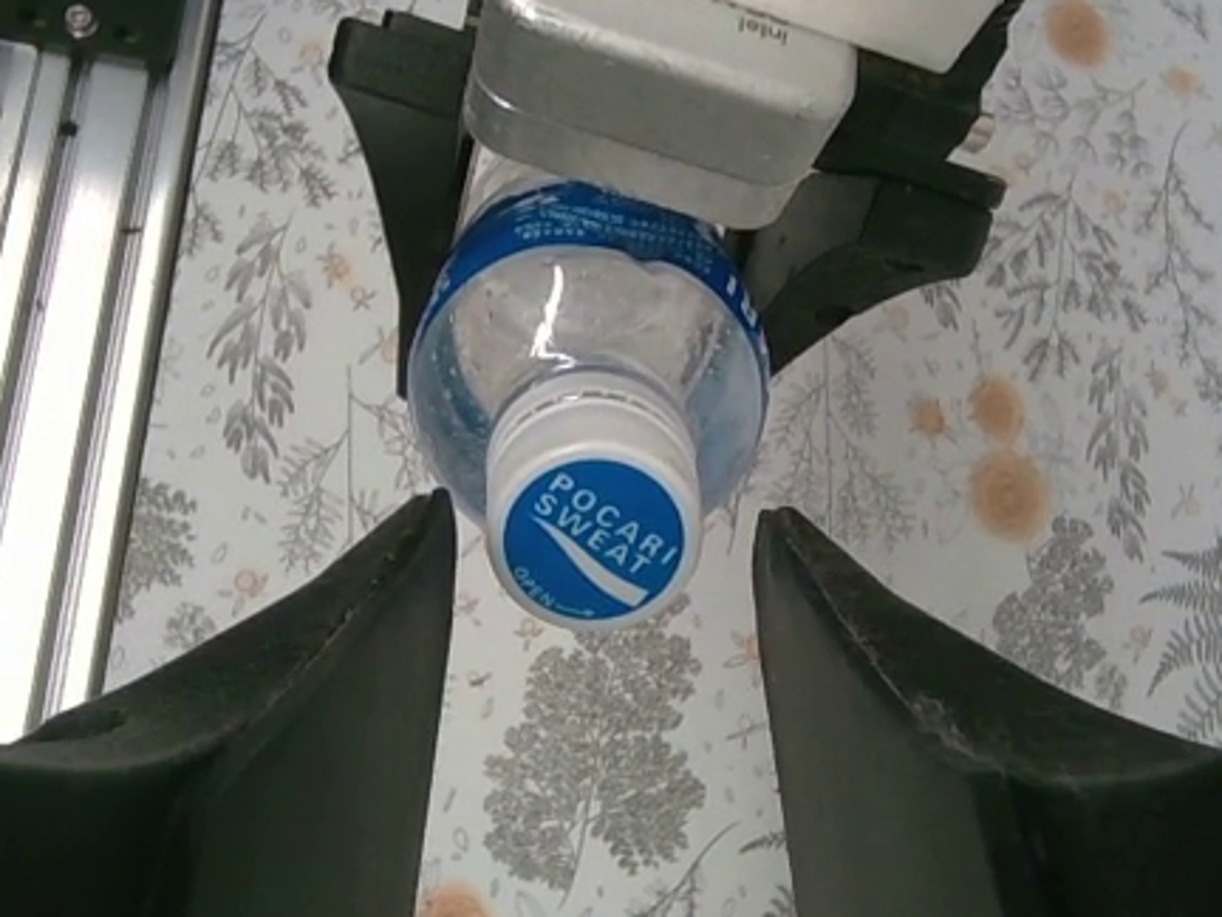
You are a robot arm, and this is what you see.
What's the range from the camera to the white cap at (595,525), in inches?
5.8 inches
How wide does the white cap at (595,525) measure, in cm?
2.8 centimeters
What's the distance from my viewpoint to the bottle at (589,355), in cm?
17.3 centimeters
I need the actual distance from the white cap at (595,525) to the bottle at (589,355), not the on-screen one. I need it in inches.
1.4 inches
